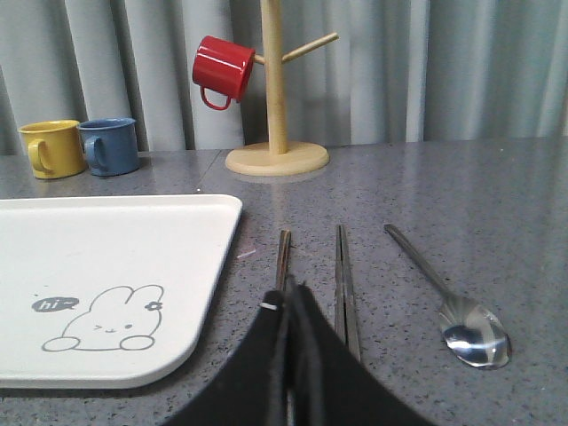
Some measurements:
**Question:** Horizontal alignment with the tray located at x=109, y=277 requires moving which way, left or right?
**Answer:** left

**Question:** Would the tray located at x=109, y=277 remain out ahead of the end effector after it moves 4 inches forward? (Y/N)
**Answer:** Y

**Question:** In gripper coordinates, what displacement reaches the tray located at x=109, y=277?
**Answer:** 5.4 inches to the left, then 4.0 inches down, then 7.8 inches forward

